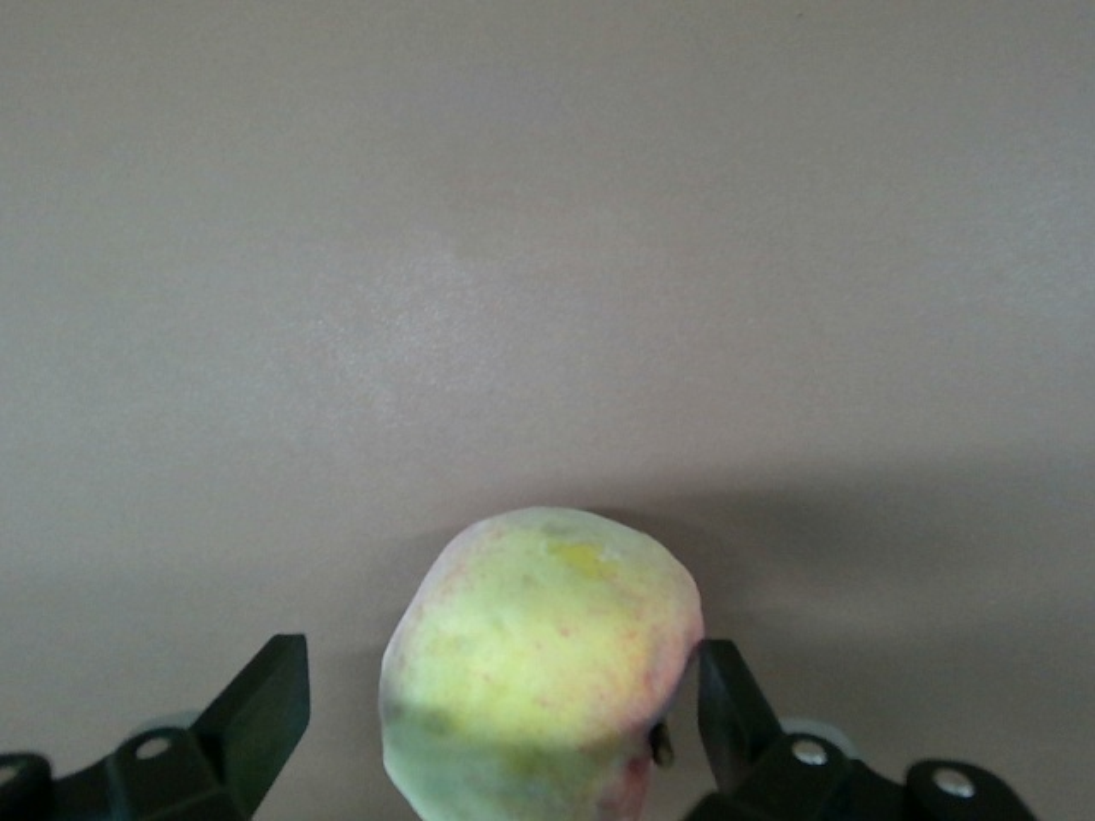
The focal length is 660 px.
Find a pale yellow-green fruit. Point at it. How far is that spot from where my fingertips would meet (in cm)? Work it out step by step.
Where the fingertips would meet: at (508, 654), depth ≈ 16.4 cm
Pale yellow-green fruit: at (541, 645), depth ≈ 12.0 cm
Ahead = object depth − fingertip depth = 12.0 − 16.4 = -4.4 cm
Right of the fingertips ≈ 0.9 cm
Down from the fingertips ≈ -1.7 cm
Total distance = √(ahead² + right² + down²) = √((-4.4)² + 0.9² + (-1.7)²) = 4.8 cm
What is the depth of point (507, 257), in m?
0.195
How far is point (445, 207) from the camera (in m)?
0.196
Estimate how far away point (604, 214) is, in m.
0.193
